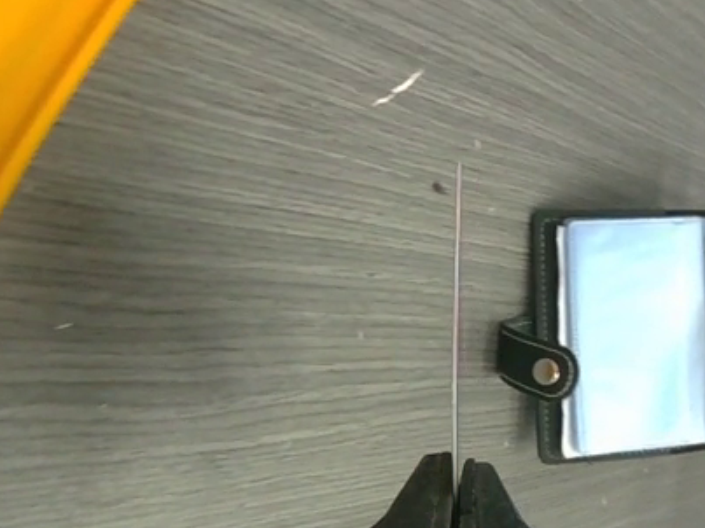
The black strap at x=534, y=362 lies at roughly 29.3 centimetres from the camera.
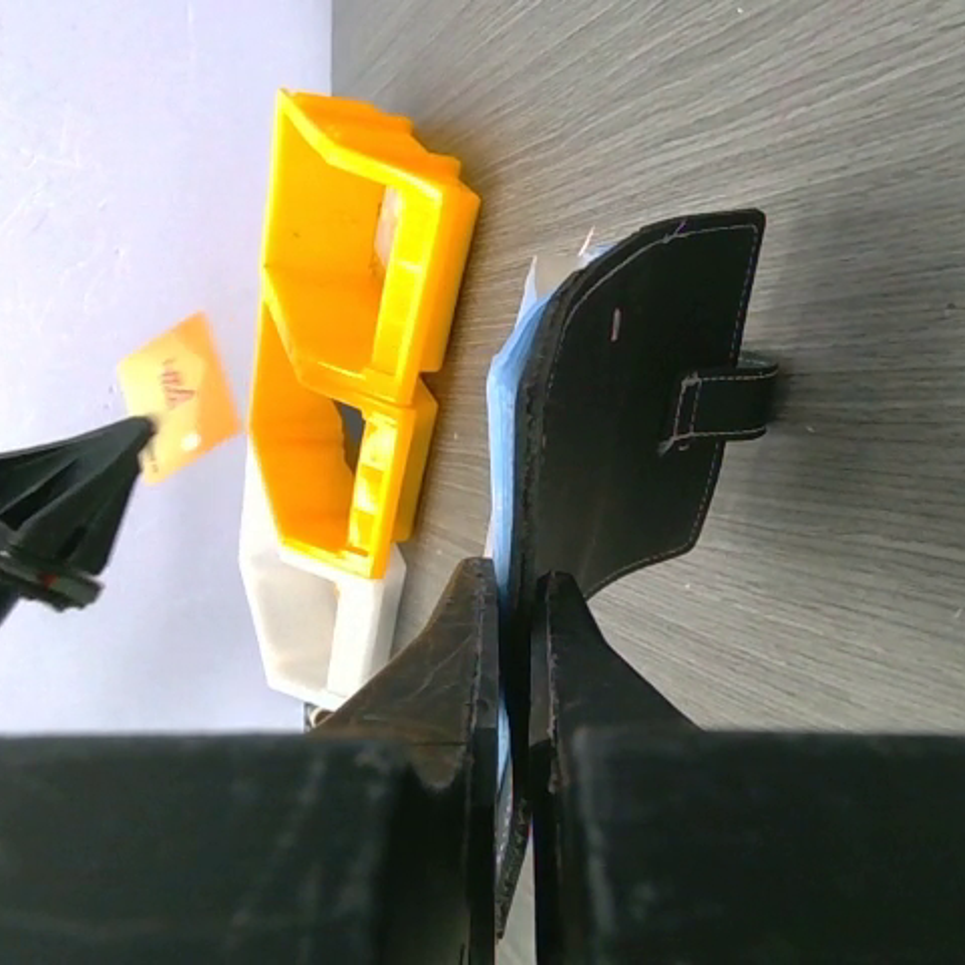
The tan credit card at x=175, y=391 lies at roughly 43.3 centimetres from the camera.
